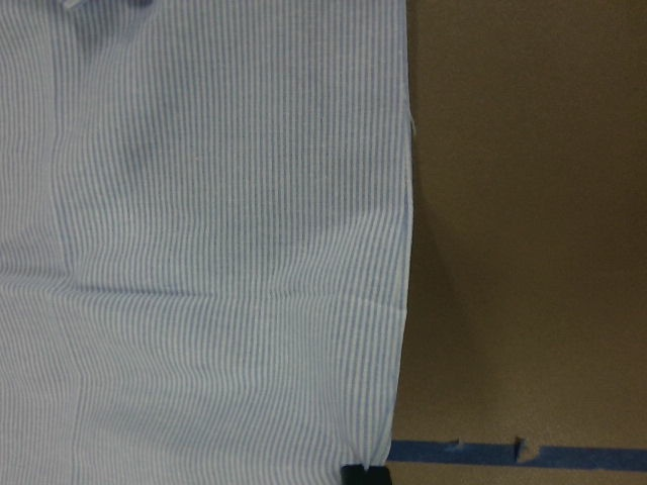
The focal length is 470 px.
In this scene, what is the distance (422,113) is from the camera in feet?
0.62

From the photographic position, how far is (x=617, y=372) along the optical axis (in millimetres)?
190

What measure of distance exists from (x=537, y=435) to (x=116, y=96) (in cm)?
22.9

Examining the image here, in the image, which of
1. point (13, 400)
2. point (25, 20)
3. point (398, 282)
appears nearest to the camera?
point (398, 282)

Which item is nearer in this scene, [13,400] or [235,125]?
[235,125]

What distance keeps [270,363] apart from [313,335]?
1.17 inches

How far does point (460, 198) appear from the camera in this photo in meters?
0.19

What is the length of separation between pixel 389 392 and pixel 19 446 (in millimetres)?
192

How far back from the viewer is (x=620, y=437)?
193 mm

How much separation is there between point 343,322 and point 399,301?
23 millimetres

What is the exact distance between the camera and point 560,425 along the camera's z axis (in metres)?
0.20

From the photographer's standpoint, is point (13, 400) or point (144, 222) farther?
point (13, 400)

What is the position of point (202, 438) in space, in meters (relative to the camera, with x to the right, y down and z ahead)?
(-0.054, 0.088, 0.208)

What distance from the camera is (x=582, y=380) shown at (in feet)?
0.63

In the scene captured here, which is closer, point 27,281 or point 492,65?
point 492,65

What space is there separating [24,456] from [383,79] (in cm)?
24.5

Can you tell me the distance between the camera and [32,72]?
0.20 m

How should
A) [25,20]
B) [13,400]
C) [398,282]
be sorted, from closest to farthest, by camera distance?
[398,282] < [25,20] < [13,400]

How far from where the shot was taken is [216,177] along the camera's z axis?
0.20 meters

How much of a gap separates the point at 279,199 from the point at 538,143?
106mm

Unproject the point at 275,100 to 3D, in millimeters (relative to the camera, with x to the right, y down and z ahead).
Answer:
(-20, -58, 192)

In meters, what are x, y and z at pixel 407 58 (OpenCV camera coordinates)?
(0.033, -0.073, 0.187)

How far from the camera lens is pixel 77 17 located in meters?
0.20
